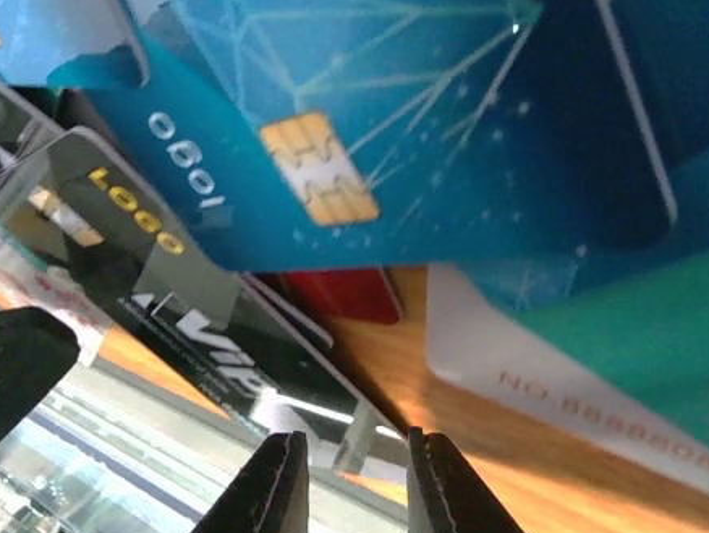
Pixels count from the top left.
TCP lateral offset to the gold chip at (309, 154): 4 millimetres to the left
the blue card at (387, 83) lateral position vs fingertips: 2 millimetres to the right
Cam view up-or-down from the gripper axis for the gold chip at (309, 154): up
